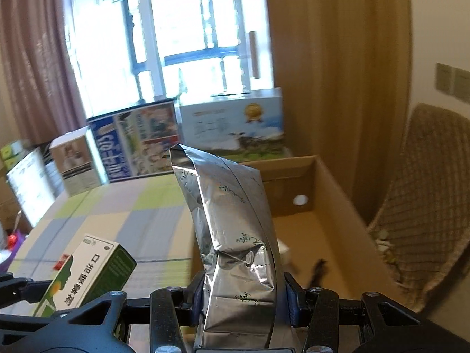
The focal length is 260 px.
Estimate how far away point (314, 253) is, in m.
0.453
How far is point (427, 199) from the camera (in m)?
0.637
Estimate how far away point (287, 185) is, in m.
0.501
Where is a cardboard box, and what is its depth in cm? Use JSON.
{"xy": [239, 128], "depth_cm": 65.8}
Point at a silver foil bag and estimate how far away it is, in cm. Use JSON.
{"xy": [245, 309], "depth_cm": 9.4}
